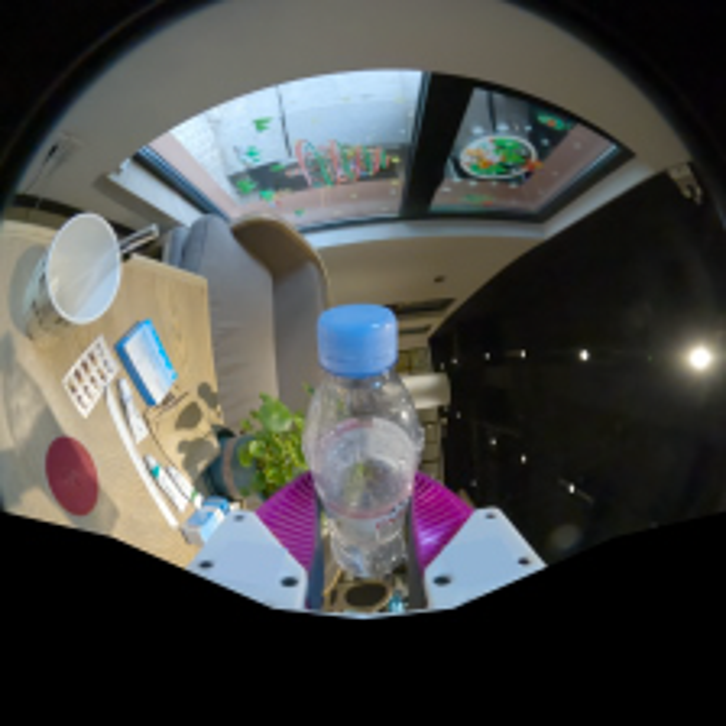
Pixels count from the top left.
The range from the camera to the blue-and-white box seen at column 147, row 358 is 300 millimetres.
Between the spot at column 497, row 448 and the spot at column 247, row 134, the more distant from the lens is the spot at column 497, row 448.
The spot at column 299, row 367 appears at a camera distance of 1438 millimetres.
The segment joining the blue-and-white box seen at column 147, row 358 and the spot at column 578, row 448 has a length of 3396 millimetres.
The spot at column 183, row 160 lies at roughly 659 millimetres from the camera.
Seen from the camera, the spot at column 241, row 273 lies at a depth of 1060 millimetres.
Of the spot at column 578, row 448 and the spot at column 435, row 170, the camera is farther from the spot at column 578, row 448.
